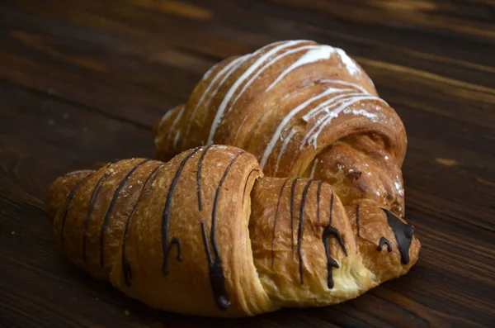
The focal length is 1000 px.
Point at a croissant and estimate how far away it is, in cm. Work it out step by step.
Location: (224, 235)
Opposite edges: (49, 215), (416, 258)
Apparent span = √((416 − 49)² + (258 − 215)²) = 370 px
Physical span ≈ 14.9 cm
Depth = focal length × physical span / apparent span = 1000 × 14.9 / 370 = 40.3 cm
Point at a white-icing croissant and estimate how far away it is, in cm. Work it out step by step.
Location: (297, 120)
Opposite edges: (193, 92), (403, 149)
Apparent span = √((403 − 193)² + (149 − 92)²) = 218 px
Physical span ≈ 9.9 cm
Depth = focal length × physical span / apparent span = 1000 × 9.9 / 218 = 45.4 cm
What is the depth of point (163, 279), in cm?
39.8
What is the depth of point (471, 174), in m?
0.500
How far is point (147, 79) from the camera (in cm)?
60.0
